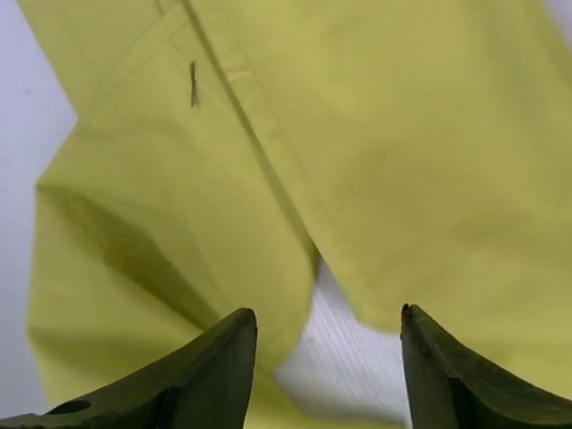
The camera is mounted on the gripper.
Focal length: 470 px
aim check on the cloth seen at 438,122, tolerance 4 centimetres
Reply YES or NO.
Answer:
NO.
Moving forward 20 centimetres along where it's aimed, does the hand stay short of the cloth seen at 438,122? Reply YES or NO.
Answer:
NO.
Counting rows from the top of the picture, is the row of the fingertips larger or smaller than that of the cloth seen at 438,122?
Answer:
Larger.
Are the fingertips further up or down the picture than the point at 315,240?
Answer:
Down.
